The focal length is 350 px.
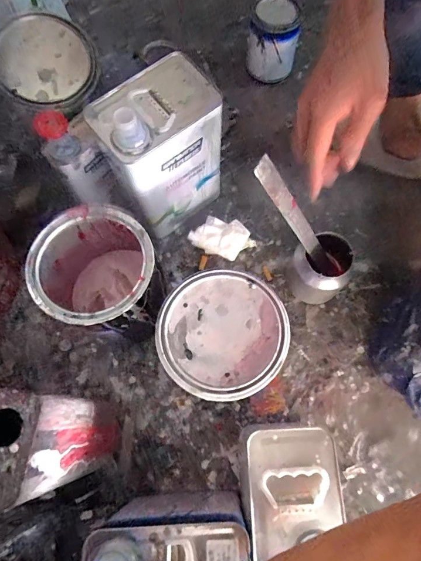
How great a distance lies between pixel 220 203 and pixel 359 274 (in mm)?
306

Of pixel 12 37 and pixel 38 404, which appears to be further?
pixel 12 37

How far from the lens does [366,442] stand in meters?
0.57

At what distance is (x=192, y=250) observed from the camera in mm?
696

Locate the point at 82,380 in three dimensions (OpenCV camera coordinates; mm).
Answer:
(-215, 170, 608)

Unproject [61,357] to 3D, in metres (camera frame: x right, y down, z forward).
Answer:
(-0.257, 0.134, 0.623)

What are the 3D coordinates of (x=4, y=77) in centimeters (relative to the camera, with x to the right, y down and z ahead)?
(-30.1, -29.8, 54.4)

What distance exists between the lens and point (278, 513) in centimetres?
40.0

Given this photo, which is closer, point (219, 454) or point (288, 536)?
point (288, 536)

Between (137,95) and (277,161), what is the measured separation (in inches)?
13.16

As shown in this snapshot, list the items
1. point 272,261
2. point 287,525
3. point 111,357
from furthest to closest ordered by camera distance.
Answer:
point 272,261 → point 111,357 → point 287,525

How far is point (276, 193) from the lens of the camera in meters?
0.47

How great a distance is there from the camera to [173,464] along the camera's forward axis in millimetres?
561

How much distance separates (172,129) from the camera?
46.0 centimetres

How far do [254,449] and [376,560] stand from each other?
0.21 meters

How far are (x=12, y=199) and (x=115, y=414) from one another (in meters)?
0.41

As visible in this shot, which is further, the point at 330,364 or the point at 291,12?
the point at 291,12

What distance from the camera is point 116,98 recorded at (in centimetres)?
47.4

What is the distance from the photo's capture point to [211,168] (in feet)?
1.92

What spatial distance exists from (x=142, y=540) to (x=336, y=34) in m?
0.55

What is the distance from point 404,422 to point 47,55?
0.82 meters

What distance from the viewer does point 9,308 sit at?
0.65 metres

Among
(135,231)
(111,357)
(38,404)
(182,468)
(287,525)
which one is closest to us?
(38,404)
